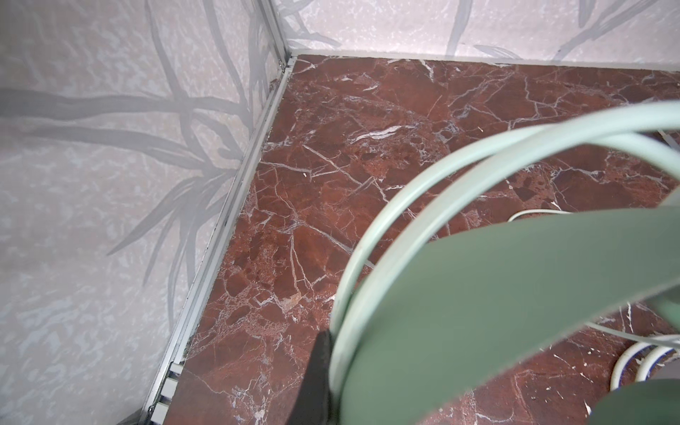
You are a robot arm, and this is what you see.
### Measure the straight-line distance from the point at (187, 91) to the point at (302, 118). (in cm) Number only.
19.9

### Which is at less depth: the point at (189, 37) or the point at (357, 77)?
point at (189, 37)

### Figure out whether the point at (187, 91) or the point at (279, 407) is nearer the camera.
point at (279, 407)

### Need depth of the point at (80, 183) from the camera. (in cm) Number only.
26.7

